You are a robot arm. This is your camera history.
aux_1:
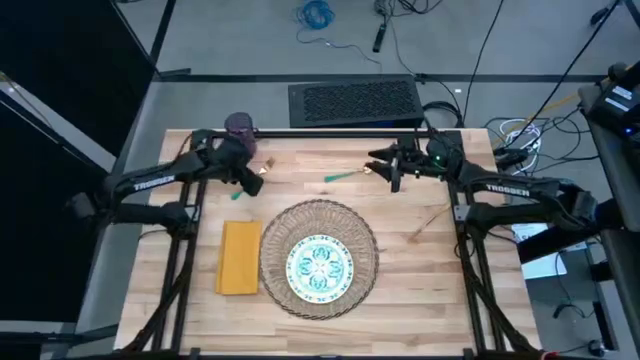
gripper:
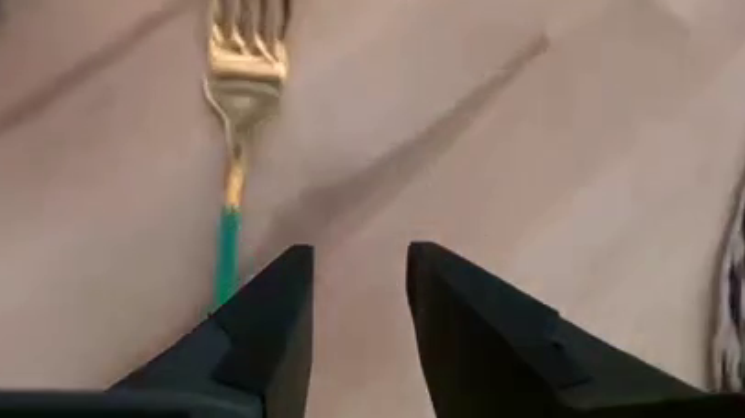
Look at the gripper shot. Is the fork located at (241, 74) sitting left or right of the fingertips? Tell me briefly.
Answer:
Left, I think.
